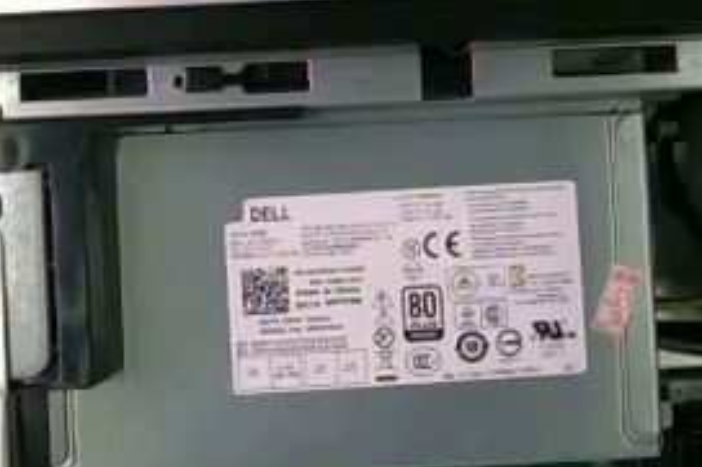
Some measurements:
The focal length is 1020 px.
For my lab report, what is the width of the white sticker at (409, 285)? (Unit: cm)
4.1 cm
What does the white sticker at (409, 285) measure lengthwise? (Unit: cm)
I'd put the white sticker at (409, 285) at 7.6 cm.
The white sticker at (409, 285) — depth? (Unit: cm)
22.2 cm from the camera.
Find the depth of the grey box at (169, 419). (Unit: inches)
Roughly 8.7 in.
